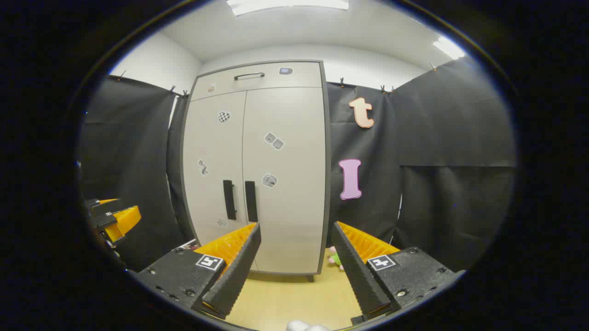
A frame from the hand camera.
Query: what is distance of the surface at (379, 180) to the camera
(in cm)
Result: The range from the camera to the surface at (379, 180) is 94.9 cm.
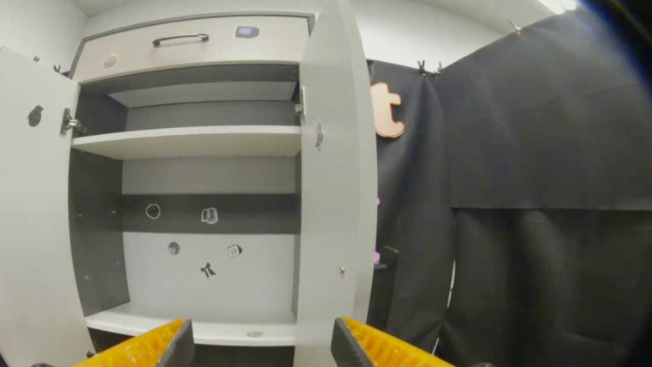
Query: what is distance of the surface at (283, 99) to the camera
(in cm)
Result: The range from the camera to the surface at (283, 99) is 63.7 cm.
